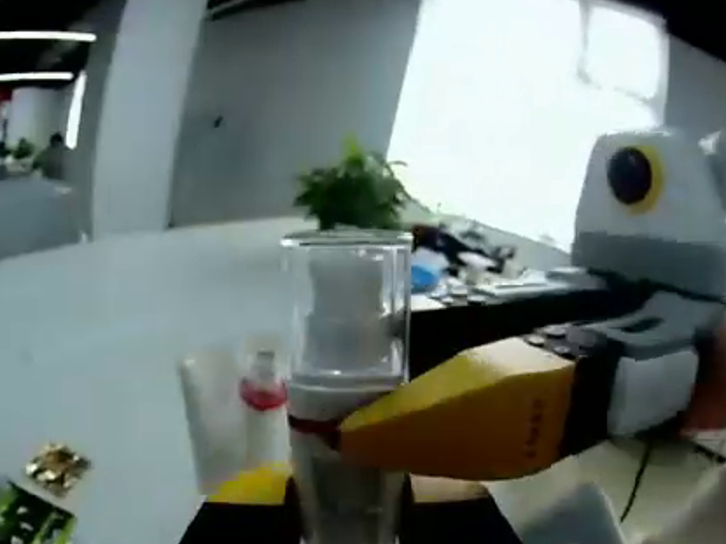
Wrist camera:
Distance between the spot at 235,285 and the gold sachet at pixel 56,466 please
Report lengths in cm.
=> ~59.3 centimeters
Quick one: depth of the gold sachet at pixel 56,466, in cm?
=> ~24.7 centimeters
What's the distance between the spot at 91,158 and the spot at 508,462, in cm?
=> ~286.6 centimeters
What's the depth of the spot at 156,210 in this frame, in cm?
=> ~268.4 centimeters
